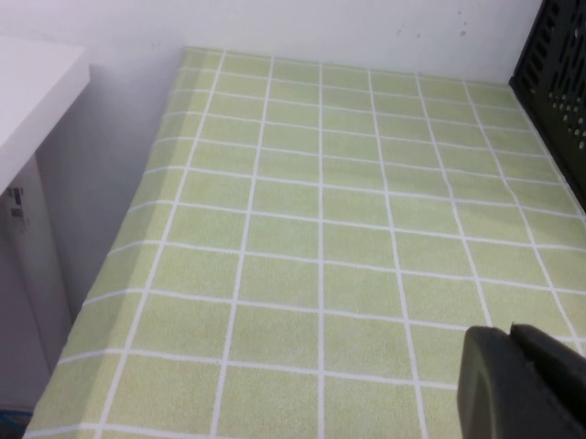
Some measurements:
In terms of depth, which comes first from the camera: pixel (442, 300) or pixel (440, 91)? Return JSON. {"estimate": "pixel (442, 300)"}
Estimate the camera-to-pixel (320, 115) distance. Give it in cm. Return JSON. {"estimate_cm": 48.8}
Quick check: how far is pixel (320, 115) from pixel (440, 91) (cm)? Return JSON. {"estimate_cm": 14.3}
